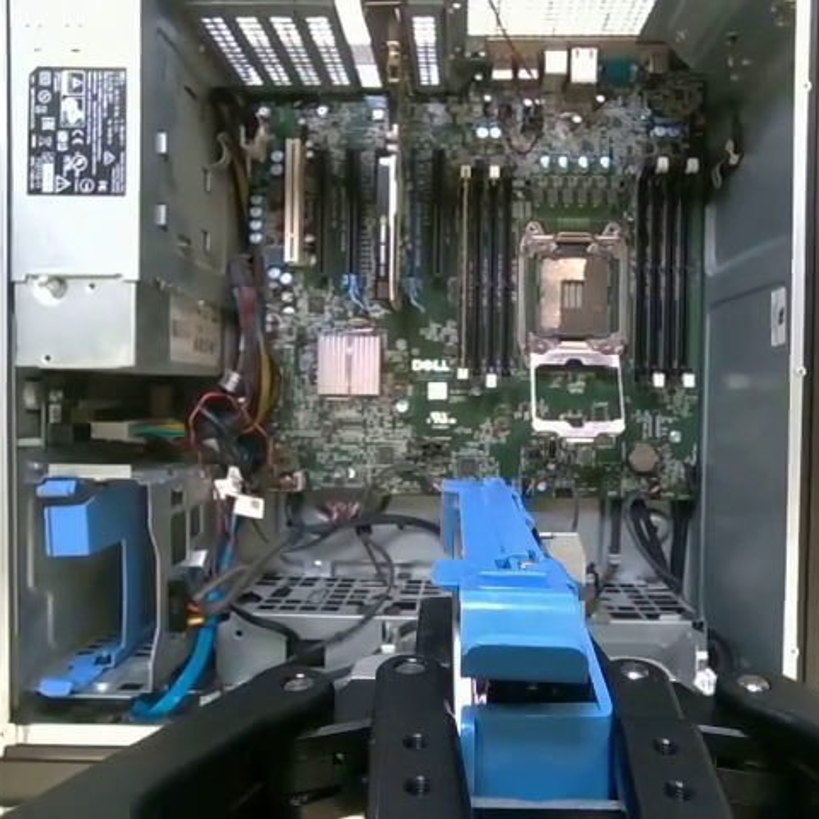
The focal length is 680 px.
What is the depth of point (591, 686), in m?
0.10
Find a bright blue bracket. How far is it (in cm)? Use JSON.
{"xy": [540, 751], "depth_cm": 9.8}
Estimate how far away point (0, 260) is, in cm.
33.8
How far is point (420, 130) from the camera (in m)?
0.48
